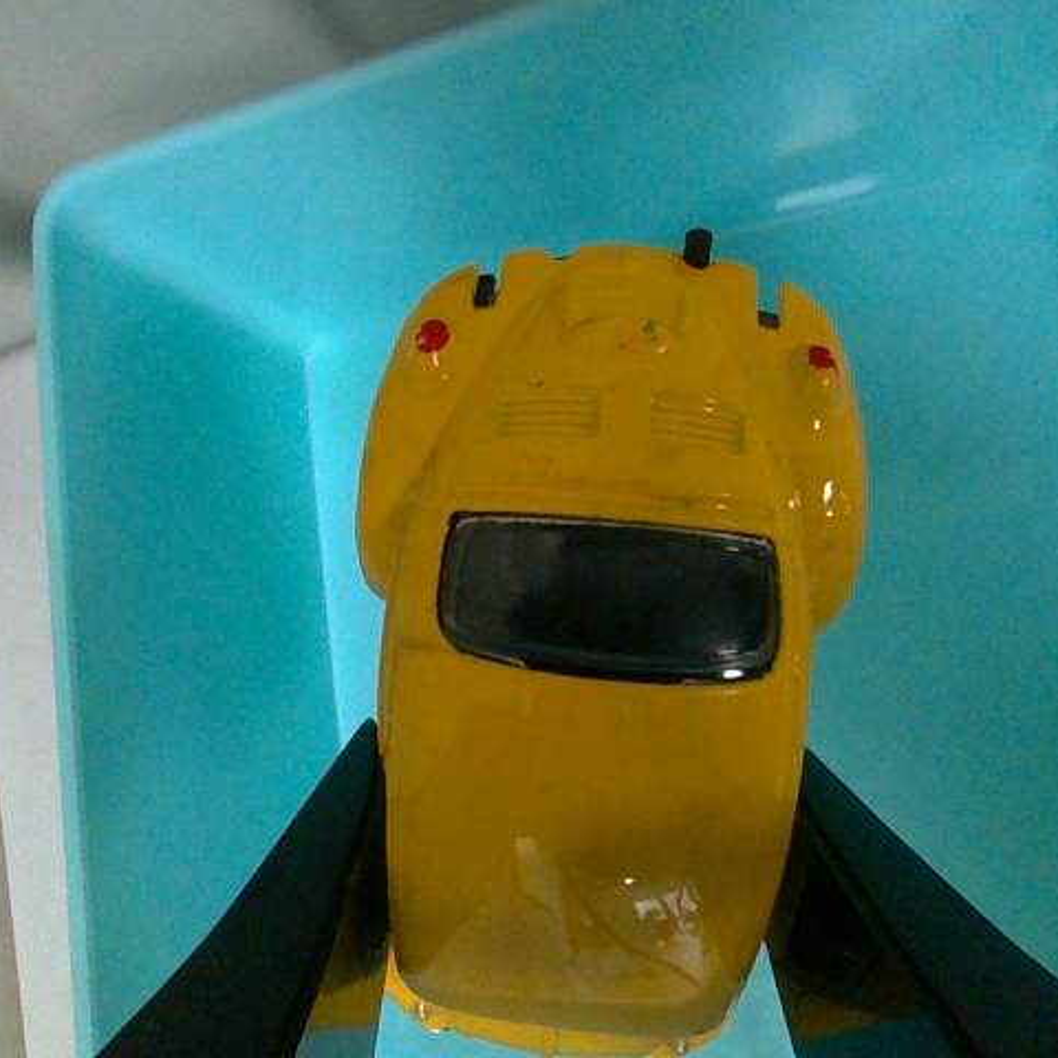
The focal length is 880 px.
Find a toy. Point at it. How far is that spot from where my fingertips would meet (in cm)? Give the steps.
Where the fingertips would meet: at (550, 727), depth ≈ 10.2 cm
Toy: at (600, 660), depth ≈ 7.0 cm
Forward = object depth - fingertip depth = 7.0 - 10.2 = -3.2 cm
Right of the fingertips ≈ 0.1 cm
Down from the fingertips ≈ -1.2 cm
Total distance = √(forward² + right² + down²) = √((-3.2)² + 0.1² + (-1.2)²) = 3.4 cm
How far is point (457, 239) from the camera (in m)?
0.233
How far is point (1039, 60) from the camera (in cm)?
18.9
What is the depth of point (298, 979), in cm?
6.2
